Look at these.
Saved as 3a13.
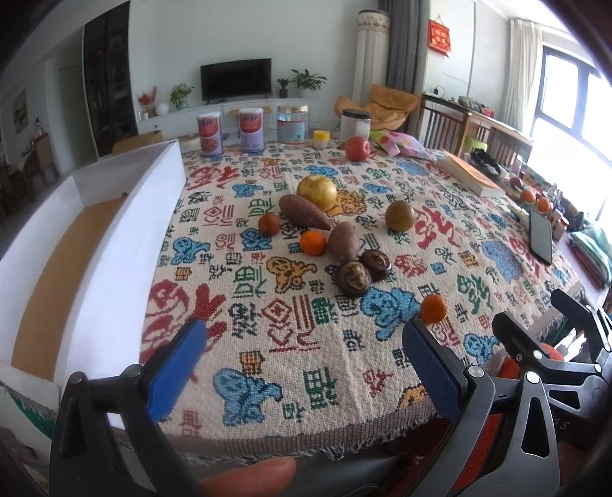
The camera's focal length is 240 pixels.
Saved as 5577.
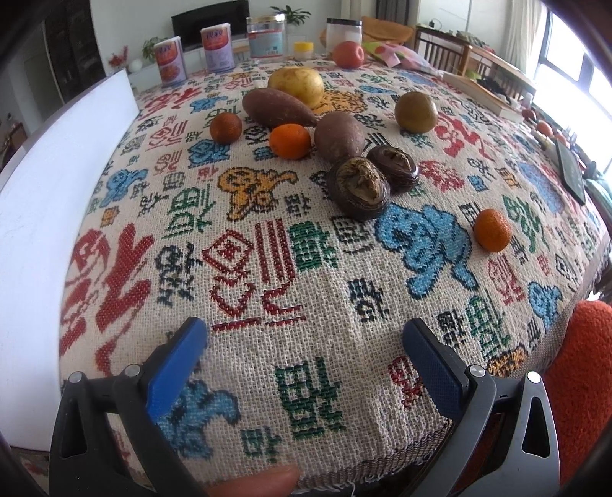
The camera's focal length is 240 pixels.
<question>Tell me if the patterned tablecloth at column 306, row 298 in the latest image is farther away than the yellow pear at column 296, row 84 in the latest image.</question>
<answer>no</answer>
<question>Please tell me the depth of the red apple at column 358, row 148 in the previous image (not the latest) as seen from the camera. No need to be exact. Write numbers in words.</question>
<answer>fifty-three centimetres</answer>
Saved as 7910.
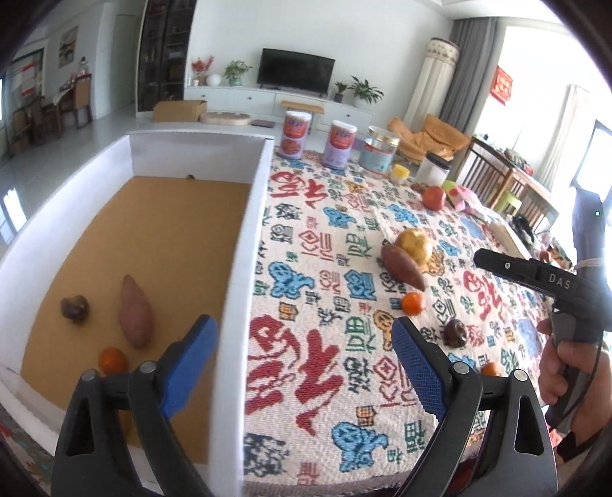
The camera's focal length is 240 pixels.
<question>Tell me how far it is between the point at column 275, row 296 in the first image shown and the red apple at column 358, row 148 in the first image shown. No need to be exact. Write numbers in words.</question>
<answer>forty-four centimetres</answer>
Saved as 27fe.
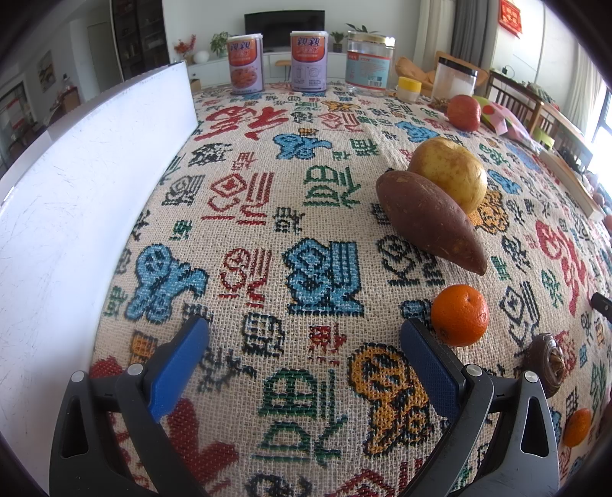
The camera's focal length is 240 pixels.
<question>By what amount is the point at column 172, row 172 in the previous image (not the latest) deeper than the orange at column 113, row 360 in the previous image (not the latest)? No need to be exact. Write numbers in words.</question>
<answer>twenty-five centimetres</answer>
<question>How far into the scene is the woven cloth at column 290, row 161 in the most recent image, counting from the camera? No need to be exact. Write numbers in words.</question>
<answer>twenty-one centimetres</answer>
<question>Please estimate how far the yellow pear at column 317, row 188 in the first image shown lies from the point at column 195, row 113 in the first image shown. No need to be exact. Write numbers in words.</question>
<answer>two hundred eighty-nine centimetres</answer>
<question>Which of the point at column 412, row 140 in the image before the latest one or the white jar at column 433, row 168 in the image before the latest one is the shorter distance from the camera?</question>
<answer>the white jar at column 433, row 168 in the image before the latest one</answer>
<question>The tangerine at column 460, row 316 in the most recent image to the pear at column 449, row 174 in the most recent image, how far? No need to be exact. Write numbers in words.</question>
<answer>nine centimetres</answer>
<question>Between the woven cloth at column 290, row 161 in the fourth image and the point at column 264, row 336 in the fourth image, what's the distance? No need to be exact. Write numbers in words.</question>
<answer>sixteen centimetres</answer>
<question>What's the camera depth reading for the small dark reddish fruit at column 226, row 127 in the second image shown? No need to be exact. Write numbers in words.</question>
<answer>eighteen centimetres</answer>
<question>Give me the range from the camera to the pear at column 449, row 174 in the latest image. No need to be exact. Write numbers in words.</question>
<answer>thirteen centimetres</answer>
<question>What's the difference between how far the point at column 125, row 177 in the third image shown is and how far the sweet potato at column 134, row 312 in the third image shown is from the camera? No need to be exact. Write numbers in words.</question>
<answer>eighteen centimetres</answer>
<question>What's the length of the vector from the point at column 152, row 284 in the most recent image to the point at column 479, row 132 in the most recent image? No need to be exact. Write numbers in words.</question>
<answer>fifty-two centimetres</answer>
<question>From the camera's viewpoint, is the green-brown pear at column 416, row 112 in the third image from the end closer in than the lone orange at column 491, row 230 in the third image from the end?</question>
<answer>no</answer>
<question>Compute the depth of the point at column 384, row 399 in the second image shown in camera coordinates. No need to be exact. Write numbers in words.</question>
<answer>nine centimetres</answer>
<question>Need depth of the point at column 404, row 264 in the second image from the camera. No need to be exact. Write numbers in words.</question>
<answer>thirteen centimetres</answer>
